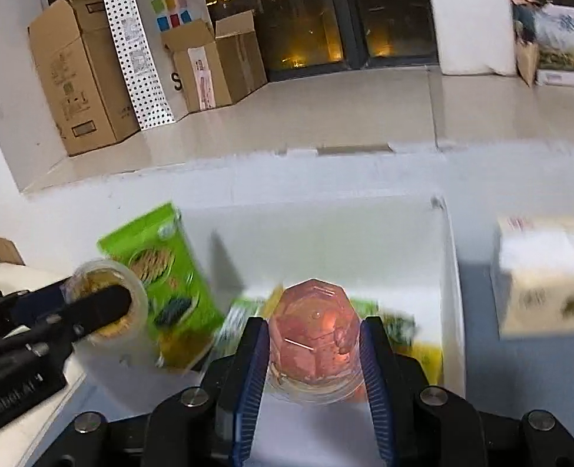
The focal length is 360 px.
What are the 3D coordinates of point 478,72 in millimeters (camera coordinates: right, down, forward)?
(376, -322, 596)

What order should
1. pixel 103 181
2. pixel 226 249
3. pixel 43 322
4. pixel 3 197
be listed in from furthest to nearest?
1. pixel 3 197
2. pixel 103 181
3. pixel 226 249
4. pixel 43 322

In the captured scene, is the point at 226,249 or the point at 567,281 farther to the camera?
the point at 226,249

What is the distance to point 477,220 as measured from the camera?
39.1cm

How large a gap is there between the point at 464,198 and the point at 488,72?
0.40 meters

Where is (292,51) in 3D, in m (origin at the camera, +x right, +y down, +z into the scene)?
(0.010, -0.489, 0.886)

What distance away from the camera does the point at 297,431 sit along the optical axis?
212mm

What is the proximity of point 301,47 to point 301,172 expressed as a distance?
603 millimetres

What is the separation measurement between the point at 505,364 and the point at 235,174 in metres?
0.39

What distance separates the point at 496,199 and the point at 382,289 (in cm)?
17.3

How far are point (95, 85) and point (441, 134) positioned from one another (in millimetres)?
715

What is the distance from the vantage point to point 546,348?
0.25 meters

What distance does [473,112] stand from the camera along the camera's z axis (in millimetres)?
428

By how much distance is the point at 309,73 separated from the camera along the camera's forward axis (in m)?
0.89

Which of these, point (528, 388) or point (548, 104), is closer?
point (528, 388)

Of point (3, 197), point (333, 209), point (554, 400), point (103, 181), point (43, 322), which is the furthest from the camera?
point (3, 197)

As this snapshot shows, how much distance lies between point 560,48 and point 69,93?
3.469ft

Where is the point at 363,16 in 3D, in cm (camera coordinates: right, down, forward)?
(18.4, -54.4, 77.7)

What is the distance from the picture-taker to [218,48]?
2.297 ft

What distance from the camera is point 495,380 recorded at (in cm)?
25.0

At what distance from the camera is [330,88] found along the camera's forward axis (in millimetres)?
696

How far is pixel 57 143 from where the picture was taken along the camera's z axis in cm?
81.9

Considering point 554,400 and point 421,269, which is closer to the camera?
point 554,400
